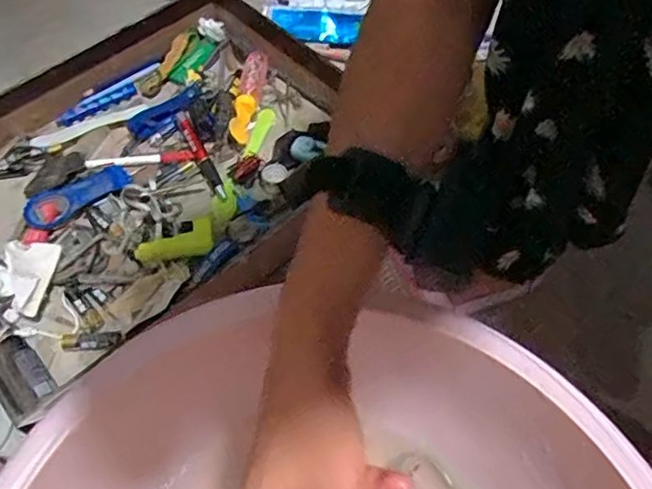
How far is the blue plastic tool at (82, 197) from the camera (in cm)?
56.8
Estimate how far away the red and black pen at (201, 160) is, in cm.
60.2
